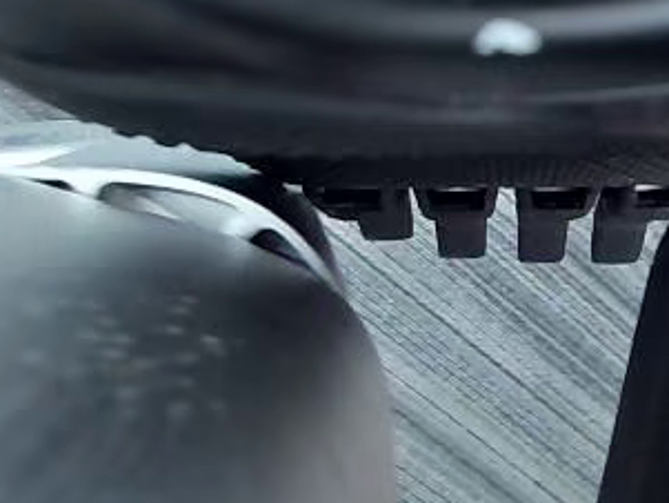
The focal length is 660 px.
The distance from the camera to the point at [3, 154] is 12.5 cm.
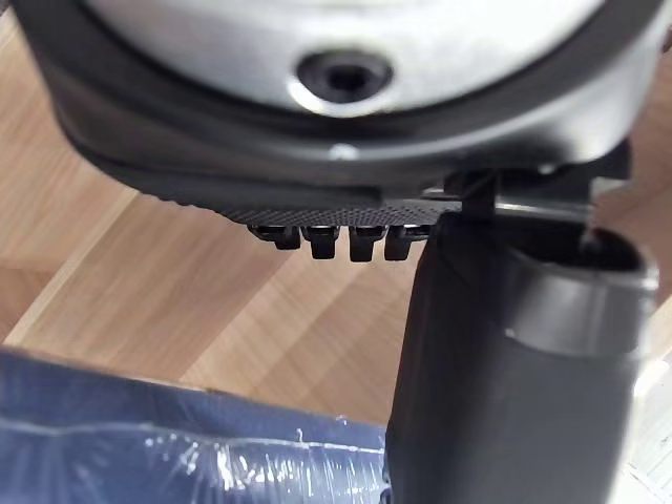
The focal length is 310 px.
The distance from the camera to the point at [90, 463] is 5.5 cm.
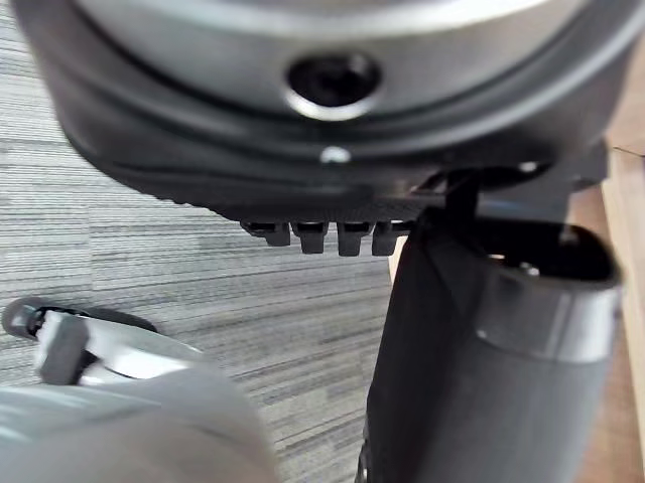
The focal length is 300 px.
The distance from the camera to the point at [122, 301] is 49.8 cm.
